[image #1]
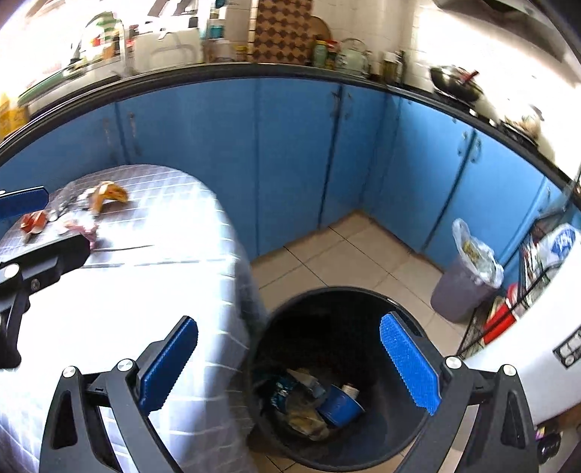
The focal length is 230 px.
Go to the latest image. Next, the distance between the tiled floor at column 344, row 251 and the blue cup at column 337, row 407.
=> 870 mm
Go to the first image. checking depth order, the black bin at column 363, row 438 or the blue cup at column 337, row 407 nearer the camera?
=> the black bin
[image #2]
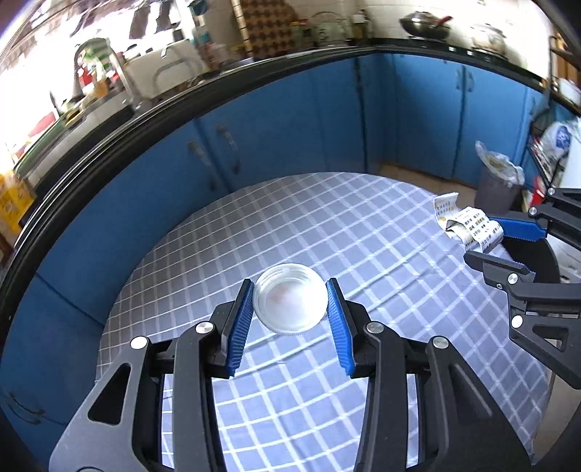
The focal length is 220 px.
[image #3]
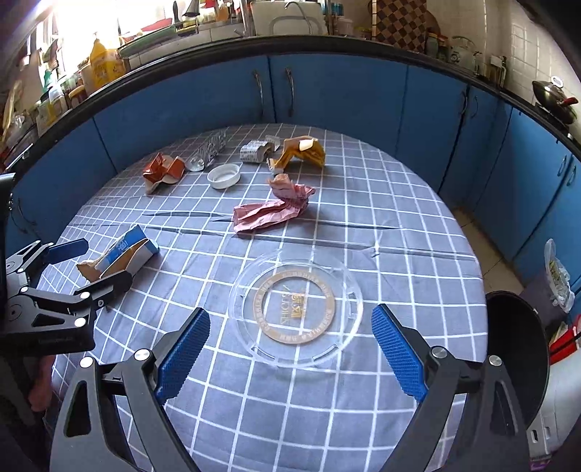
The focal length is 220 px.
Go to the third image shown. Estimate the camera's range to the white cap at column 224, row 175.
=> 263 mm
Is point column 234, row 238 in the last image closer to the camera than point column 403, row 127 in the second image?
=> yes
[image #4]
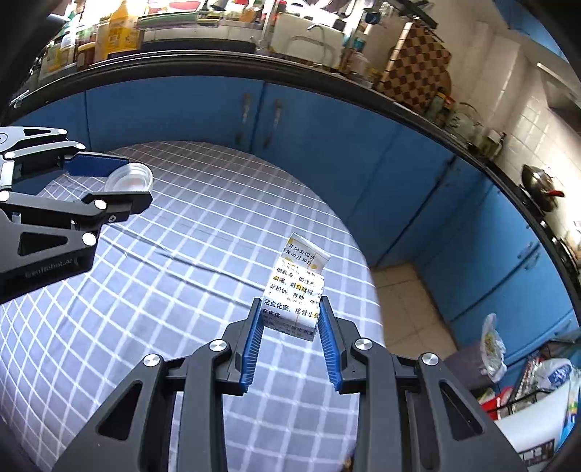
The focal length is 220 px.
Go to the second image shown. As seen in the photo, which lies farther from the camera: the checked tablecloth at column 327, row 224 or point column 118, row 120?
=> point column 118, row 120
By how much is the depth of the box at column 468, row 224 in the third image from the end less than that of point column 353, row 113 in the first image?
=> 722 mm
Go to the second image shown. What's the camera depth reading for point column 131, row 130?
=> 256 mm
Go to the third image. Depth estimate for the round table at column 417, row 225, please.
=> 194 mm
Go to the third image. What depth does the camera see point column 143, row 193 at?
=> 267 mm
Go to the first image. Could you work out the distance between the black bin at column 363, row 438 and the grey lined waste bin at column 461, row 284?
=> 763 mm
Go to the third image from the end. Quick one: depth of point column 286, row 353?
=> 187 mm
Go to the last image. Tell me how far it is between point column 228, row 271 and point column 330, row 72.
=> 914 mm
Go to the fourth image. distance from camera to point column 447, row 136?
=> 569 mm
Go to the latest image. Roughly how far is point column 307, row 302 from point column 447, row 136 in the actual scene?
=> 824 mm
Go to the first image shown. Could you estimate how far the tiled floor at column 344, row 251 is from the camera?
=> 1130 mm
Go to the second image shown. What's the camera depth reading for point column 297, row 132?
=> 552 mm
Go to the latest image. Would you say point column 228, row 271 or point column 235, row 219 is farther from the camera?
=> point column 235, row 219
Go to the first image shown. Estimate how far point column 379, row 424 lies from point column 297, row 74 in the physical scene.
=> 873 mm
